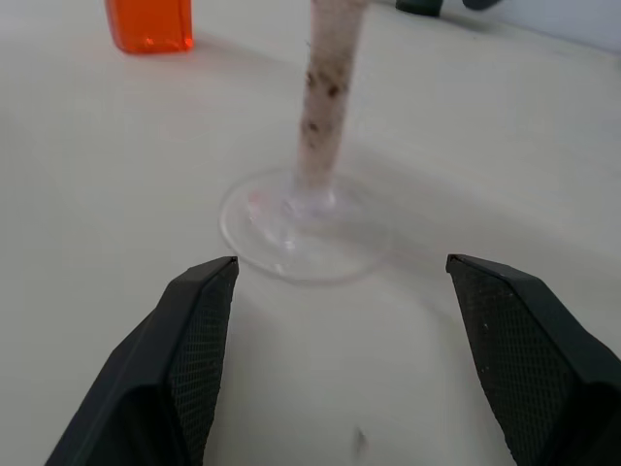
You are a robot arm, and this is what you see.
The distance between the lens and pixel [563, 316] is 6.7 cm.
In this photo, of pixel [352, 204] and pixel [229, 340], the more distant one is pixel [352, 204].
The vector from pixel [568, 333] to pixel [352, 204] has a length of 10.0 cm.
Measured from the camera, the farther of pixel [209, 350] and pixel [306, 252] is pixel [306, 252].
From the lens, pixel [568, 333] is about 6.4 cm away.
The distance between the lens and pixel [177, 371] is 6.1 cm.
